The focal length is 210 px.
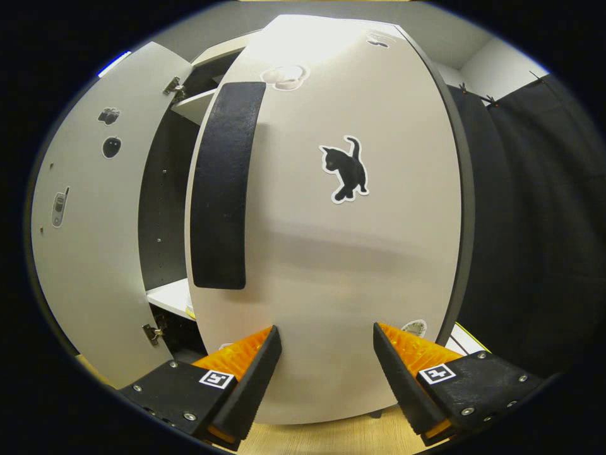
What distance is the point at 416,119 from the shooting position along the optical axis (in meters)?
0.15

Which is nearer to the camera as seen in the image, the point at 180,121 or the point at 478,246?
the point at 180,121

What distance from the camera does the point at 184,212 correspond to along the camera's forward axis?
0.42m

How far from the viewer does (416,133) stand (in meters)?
0.15

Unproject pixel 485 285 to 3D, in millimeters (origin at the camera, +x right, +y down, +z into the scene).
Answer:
(676, 246, 486)

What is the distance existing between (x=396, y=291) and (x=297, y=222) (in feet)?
0.37

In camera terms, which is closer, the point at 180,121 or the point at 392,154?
the point at 392,154

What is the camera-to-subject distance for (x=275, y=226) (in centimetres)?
15.5

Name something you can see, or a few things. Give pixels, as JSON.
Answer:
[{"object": "black handle", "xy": [223, 183]}]

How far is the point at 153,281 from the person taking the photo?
0.31 m

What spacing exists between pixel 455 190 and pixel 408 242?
0.09m

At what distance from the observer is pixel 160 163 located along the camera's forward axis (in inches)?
12.41

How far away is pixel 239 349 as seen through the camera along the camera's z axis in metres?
0.11

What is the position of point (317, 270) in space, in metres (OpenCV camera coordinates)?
(0.011, 0.039, 0.156)

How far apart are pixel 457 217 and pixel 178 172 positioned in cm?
50.9

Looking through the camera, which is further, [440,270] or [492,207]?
[492,207]

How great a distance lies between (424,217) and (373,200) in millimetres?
54

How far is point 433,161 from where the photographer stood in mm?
156
